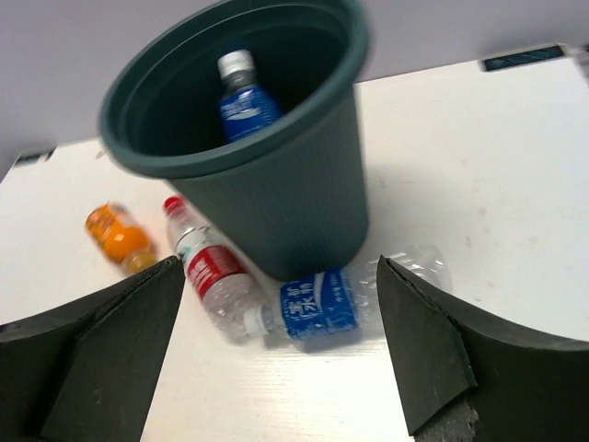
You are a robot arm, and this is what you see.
The Euclidean distance from the gripper fingertips to the blue-label bottle at (317, 307) is 20.8 centimeters.
The fingertips would draw even with the dark teal bin at (286, 203) after a forward move of 11.7 centimeters.
The left/right gap between the gripper fingers and the red-label bottle at (207, 267) measures 9.4 centimeters left.
Along the camera's viewing axis, the red-label bottle at (207, 267) is 41.2 centimeters out.
